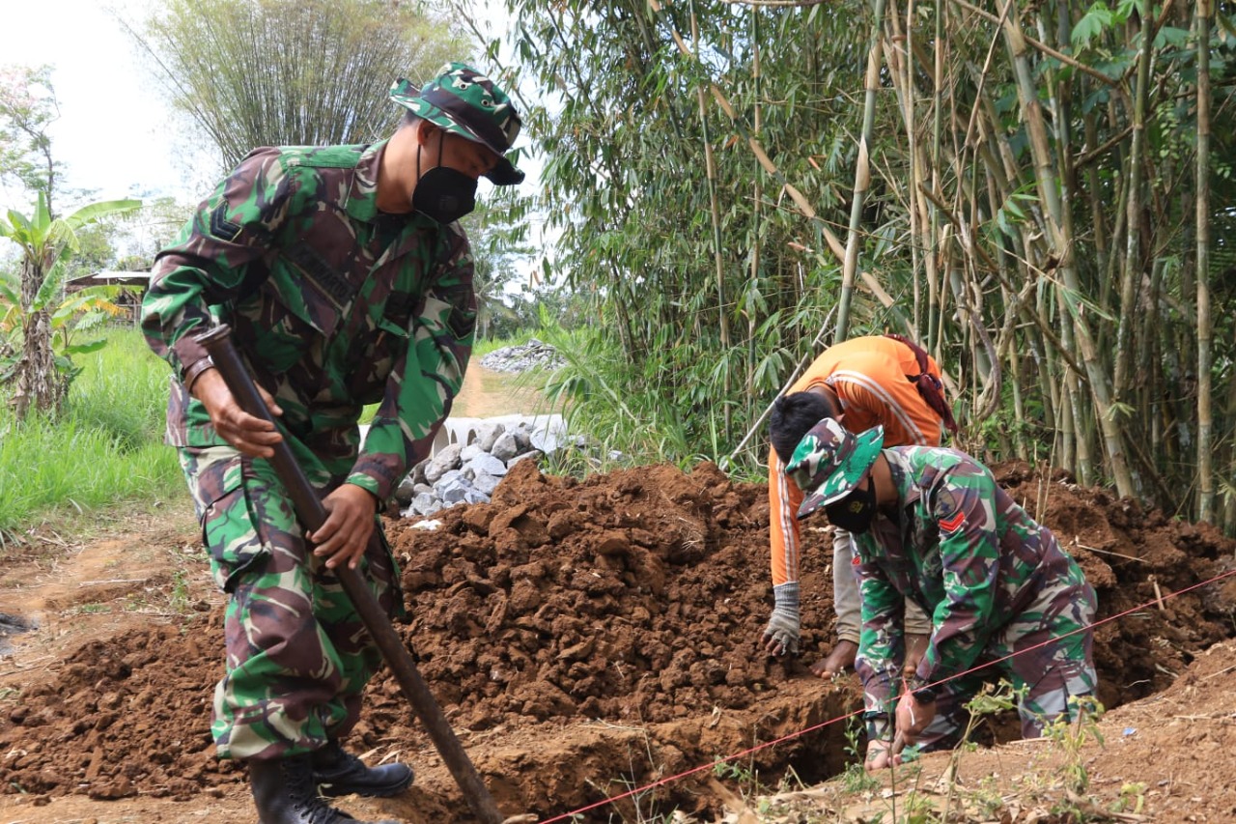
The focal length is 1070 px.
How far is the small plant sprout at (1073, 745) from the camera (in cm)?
194.2
